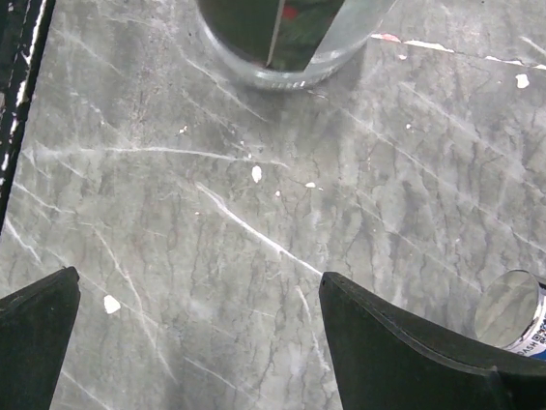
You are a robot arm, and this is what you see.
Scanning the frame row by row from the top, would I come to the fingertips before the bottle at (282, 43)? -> no
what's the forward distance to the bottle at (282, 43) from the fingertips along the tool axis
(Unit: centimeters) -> 8.8 centimeters
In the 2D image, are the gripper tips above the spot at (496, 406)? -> yes
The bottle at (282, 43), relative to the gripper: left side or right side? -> right
